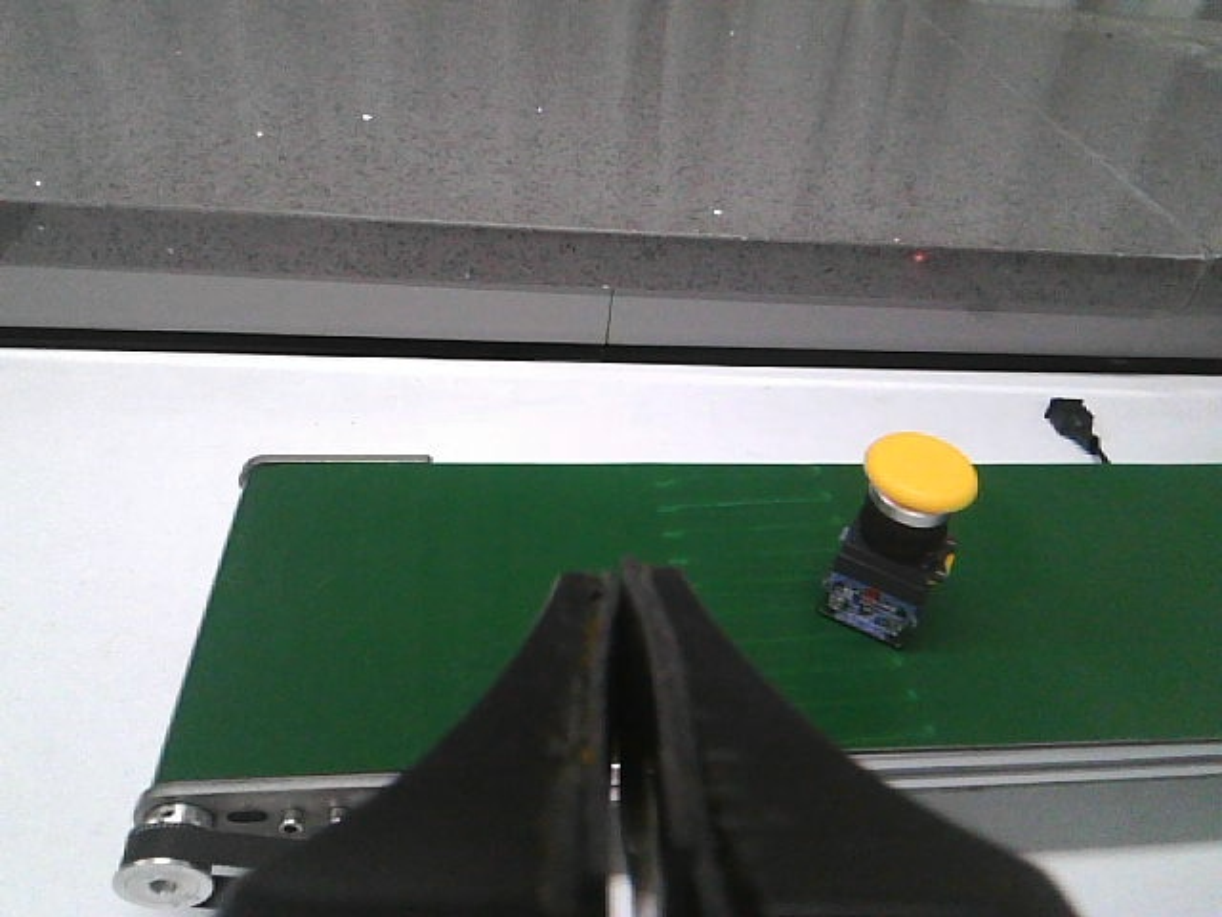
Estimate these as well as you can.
<question>Looking at the yellow button, how wide is it in inches?</question>
<answer>1.4 inches</answer>
<question>How far away from the viewer does the yellow button sit in inches?</question>
<answer>12.7 inches</answer>
